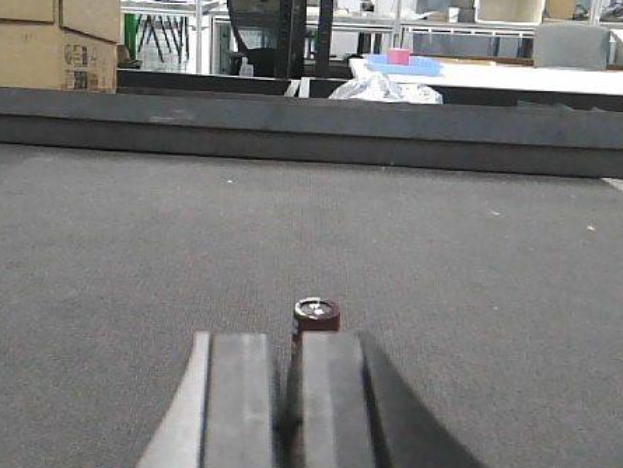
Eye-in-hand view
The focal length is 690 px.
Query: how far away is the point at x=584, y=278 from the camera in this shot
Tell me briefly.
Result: That's 59.7 centimetres.
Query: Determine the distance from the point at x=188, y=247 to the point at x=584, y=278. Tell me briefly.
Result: Approximately 33.7 centimetres.
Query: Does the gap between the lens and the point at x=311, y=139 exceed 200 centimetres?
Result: no
